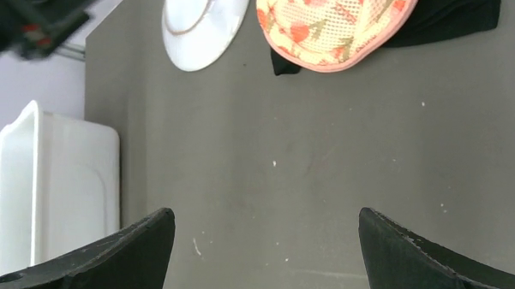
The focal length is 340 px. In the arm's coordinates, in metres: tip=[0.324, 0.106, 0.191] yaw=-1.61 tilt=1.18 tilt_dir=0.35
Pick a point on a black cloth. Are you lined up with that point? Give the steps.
Black cloth: pixel (459, 0)
Where the gripper would land if it went straight down: (410, 218)
Gap right in the picture ≈ 0.058 m
Gap up in the picture ≈ 0.156 m
Picture right, in the arm's axes = (cos(yaw), sin(yaw)) = (cos(-1.61), sin(-1.61)) = (-0.039, -0.999)
Picture up, in the arm's axes = (-sin(yaw), cos(yaw)) = (0.999, -0.039)
Move = gap right · picture right + gap up · picture up = 0.058 · (-0.039, -0.999) + 0.156 · (0.999, -0.039) = (0.154, -0.064) m
Goal = tip + move = (0.324, 0.106) + (0.154, -0.064) = (0.478, 0.042) m
Distance to move = √(0.154² + (-0.064)²) = 0.167 m
Lined up (within 0.02 m)? 0.167 ≥ 0.02, so no
